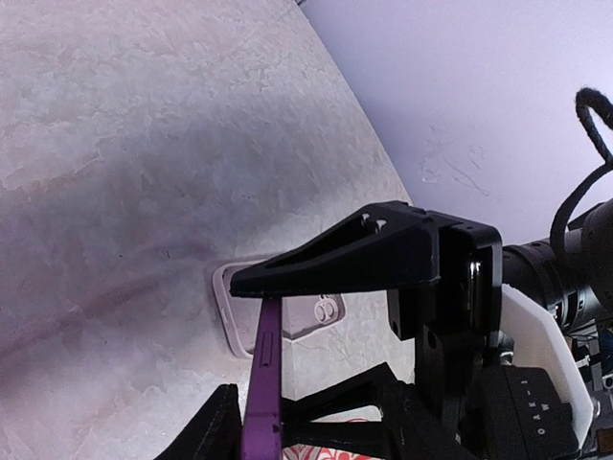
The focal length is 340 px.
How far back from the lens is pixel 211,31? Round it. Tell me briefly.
About 36 centimeters from the camera.
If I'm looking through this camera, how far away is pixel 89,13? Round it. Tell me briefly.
23 centimeters, roughly.
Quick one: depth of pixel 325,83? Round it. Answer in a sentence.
It's about 57 centimeters away.
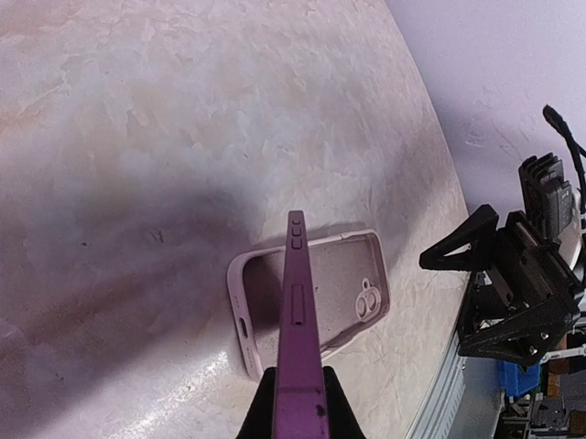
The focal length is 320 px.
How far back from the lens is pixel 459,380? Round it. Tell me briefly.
About 41 centimeters from the camera.
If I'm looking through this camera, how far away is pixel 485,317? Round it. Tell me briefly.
46 centimeters, roughly.
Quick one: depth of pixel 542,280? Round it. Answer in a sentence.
It's about 18 centimeters away.
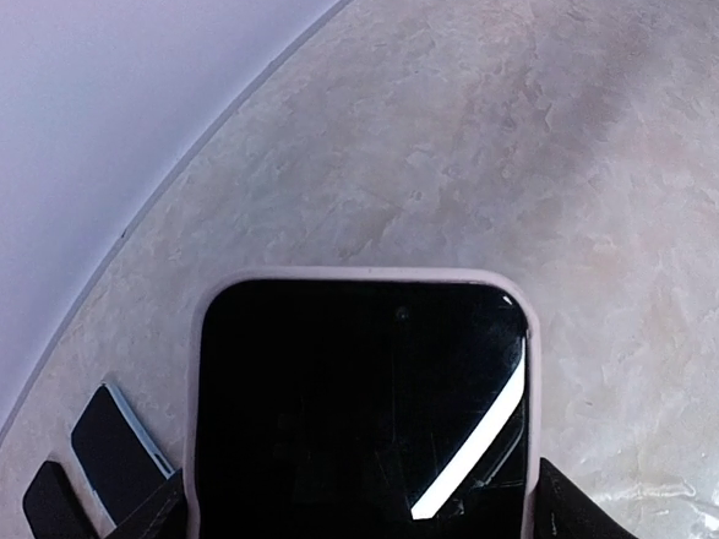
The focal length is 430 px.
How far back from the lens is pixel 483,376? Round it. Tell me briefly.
About 8 centimeters from the camera.
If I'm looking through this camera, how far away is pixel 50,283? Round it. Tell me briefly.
37 centimeters, roughly.
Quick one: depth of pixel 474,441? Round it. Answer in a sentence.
It's about 8 centimeters away.
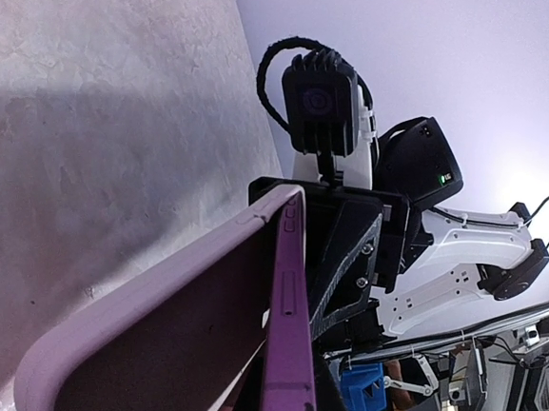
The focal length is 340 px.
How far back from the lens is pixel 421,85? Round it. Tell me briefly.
About 64 centimeters from the camera.
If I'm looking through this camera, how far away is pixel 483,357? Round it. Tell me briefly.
68 centimeters, roughly.
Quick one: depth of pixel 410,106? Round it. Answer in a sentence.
It's about 66 centimeters away.
